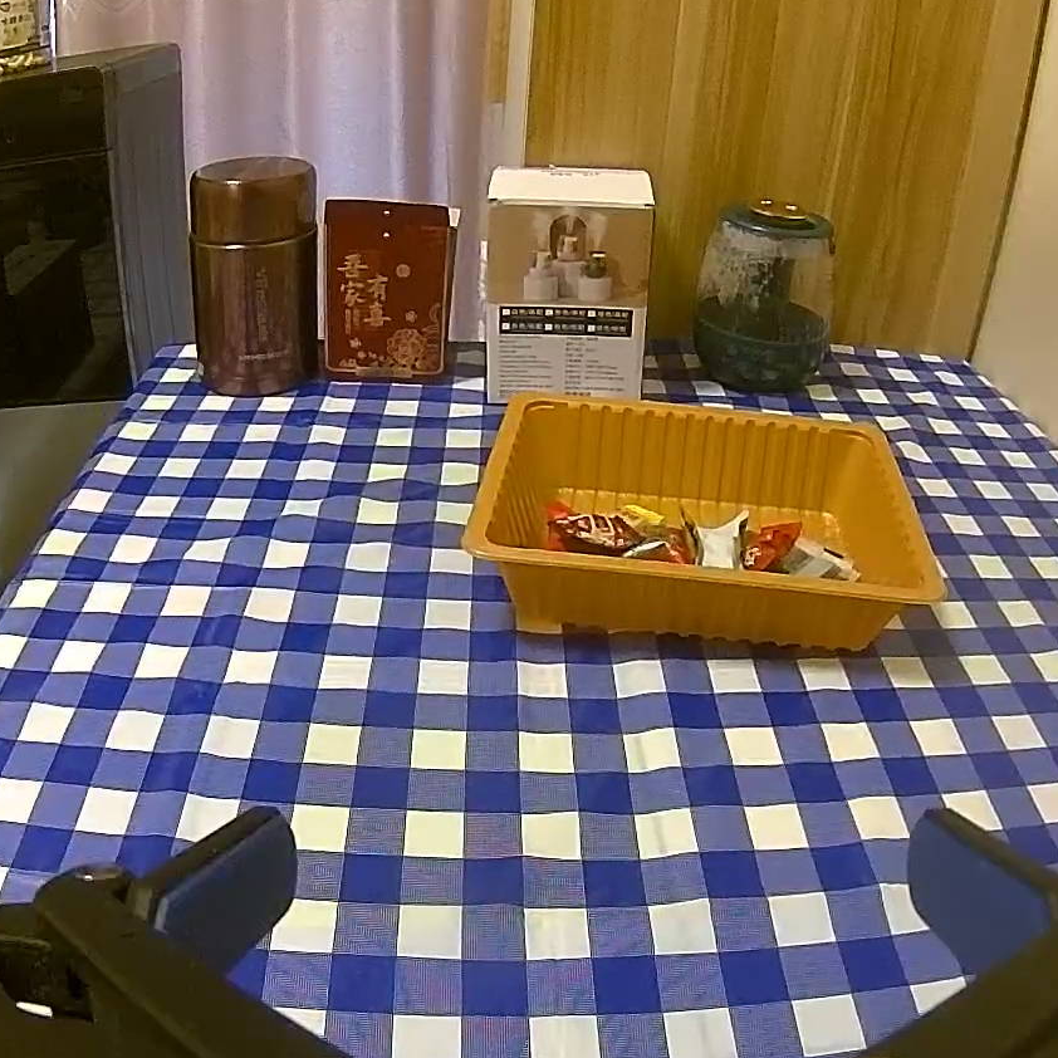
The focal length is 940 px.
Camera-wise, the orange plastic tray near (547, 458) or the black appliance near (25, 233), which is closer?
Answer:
the orange plastic tray
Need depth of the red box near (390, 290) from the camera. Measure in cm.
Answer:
75.2 cm
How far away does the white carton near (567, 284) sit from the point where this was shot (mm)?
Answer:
734 mm
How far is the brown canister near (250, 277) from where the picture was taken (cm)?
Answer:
70.8 cm
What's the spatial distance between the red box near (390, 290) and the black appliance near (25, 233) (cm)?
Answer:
45.9 cm
